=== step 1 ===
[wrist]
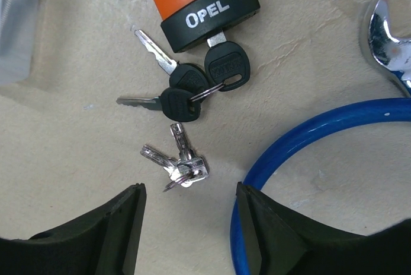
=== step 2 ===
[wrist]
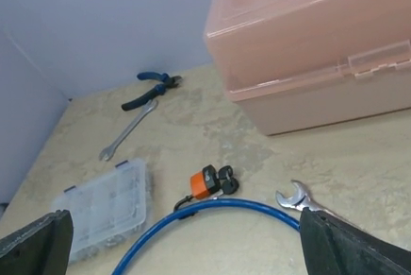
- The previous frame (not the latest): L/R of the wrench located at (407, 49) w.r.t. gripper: Right.
